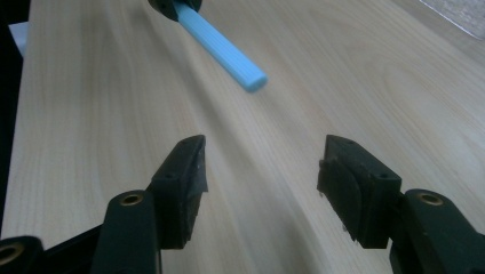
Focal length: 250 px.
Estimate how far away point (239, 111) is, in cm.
16.3
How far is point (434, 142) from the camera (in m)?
0.149
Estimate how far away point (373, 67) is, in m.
0.183
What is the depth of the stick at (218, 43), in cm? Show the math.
Actual size ~ 1.1 cm
Endpoints: (210, 52), (224, 38)
Size in the image = sqrt((224 - 210)**2 + (52 - 38)**2) = 20 px
Distance from the camera = focal length * actual size / size in the image = 250 * 1.1 / 20 = 13.8 cm
